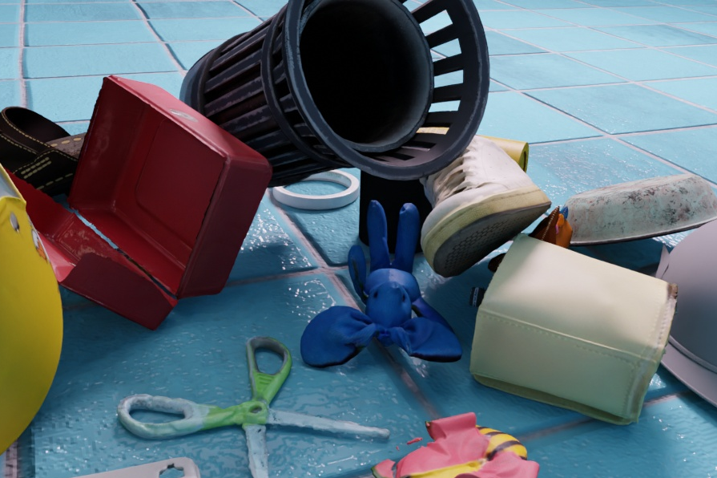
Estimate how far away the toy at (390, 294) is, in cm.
54.7
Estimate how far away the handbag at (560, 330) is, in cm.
49.3
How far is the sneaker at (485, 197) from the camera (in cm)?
57.7
